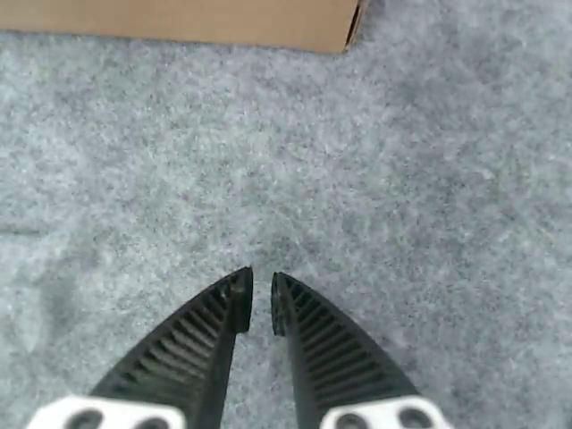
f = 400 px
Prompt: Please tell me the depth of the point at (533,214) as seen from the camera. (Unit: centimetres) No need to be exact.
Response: 15 centimetres.

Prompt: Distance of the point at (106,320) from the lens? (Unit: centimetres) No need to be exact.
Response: 14 centimetres.

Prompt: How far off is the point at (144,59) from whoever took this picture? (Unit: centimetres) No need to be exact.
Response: 16 centimetres.

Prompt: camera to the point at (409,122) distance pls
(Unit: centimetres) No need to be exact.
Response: 16 centimetres.

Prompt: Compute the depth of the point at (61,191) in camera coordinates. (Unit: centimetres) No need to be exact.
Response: 15 centimetres.

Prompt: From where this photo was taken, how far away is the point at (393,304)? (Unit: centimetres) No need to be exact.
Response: 15 centimetres.

